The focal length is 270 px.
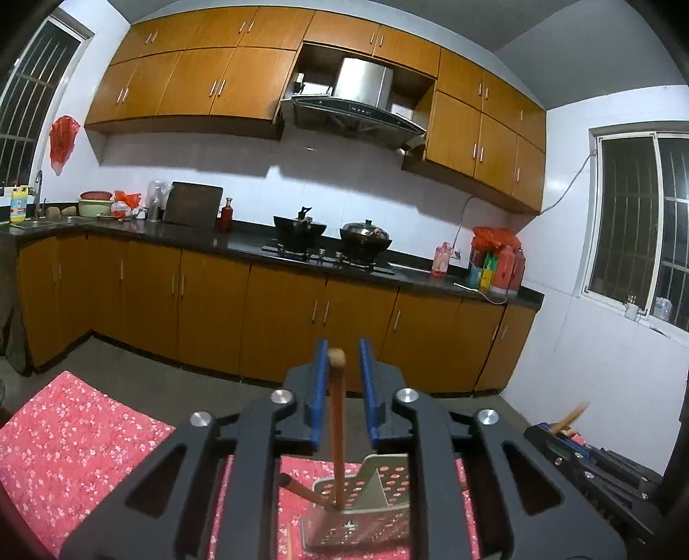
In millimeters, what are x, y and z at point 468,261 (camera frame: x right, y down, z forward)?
(1036, -164, 2017)

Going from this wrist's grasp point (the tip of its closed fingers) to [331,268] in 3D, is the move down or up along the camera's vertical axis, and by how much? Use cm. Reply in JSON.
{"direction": "up", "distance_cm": 9.8}

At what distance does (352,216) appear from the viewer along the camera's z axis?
1.808 meters

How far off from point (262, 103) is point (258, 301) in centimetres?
111.8

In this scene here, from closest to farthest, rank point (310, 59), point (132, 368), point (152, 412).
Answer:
point (152, 412) → point (132, 368) → point (310, 59)

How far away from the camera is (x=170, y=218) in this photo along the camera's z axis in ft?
5.032

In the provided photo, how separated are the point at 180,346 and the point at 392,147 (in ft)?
6.210

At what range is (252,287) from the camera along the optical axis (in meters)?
1.250

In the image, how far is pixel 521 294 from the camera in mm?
1755

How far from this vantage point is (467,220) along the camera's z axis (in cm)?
194.3

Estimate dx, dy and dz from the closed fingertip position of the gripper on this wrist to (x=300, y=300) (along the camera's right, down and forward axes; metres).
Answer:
(-0.211, 0.059, 1.170)

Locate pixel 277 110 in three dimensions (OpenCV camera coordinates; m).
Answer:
(-0.372, -0.972, 1.246)

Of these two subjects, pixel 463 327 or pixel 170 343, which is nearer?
pixel 170 343

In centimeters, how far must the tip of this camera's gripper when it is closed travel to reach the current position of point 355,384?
146.6

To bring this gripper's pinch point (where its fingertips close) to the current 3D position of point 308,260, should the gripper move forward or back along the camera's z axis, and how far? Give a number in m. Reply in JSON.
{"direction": "forward", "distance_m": 1.187}

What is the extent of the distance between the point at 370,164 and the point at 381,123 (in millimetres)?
437

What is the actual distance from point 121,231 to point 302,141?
1.310 metres

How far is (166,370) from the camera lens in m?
1.237

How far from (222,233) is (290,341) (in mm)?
797

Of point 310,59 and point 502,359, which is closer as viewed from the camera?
point 310,59

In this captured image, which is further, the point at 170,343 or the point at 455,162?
the point at 455,162

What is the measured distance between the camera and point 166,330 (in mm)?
1229

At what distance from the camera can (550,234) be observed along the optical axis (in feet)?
4.999

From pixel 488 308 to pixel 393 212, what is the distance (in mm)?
936

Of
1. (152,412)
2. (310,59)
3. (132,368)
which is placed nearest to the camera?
(152,412)

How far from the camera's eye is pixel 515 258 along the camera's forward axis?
1673 millimetres

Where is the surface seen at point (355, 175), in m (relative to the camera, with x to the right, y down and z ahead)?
(0.087, -0.741, 1.751)
